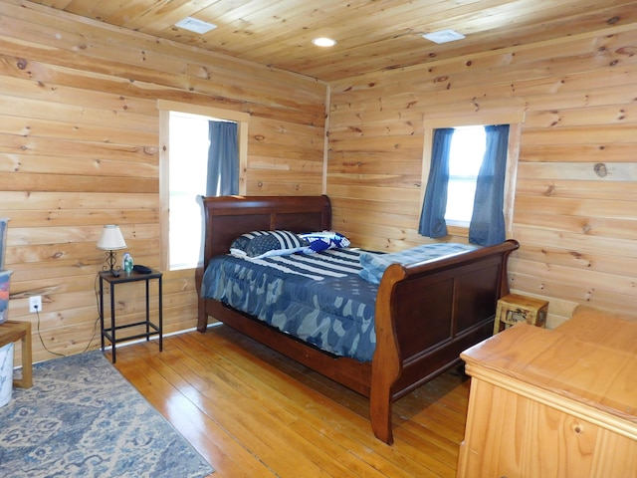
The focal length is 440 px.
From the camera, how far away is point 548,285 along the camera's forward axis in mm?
3322

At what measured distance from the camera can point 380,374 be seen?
7.98ft

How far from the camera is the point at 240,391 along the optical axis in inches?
117

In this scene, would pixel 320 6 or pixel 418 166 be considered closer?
pixel 320 6

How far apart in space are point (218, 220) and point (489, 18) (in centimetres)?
257

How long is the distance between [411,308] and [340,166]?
103 inches

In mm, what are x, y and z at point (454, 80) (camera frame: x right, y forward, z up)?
(1159, 3768, 1354)

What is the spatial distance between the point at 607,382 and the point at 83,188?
11.3ft

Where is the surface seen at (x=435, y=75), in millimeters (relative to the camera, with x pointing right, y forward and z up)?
(1031, 3895, 1444)

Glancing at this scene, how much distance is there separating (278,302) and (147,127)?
179cm

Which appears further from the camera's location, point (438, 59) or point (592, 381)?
point (438, 59)

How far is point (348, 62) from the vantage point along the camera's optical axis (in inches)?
159

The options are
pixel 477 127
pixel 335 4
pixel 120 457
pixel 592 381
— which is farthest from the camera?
pixel 477 127

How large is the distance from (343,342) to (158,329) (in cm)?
176

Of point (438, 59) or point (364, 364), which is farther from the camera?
point (438, 59)

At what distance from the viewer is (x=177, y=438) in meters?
2.41

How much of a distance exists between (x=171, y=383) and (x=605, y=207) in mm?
3203

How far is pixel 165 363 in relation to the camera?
3.34m

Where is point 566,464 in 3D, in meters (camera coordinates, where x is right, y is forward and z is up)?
(0.52, 0.93, -0.47)

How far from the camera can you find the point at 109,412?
104 inches

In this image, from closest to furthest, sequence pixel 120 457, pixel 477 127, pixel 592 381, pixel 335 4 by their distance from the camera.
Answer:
pixel 592 381
pixel 120 457
pixel 335 4
pixel 477 127

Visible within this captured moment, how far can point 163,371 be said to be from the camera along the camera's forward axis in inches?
126

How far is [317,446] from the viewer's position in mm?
2410
